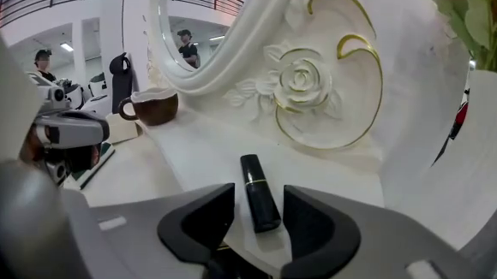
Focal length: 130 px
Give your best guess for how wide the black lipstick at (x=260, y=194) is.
19 mm, roughly.
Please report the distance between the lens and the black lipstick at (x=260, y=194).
Looks like 95 mm.
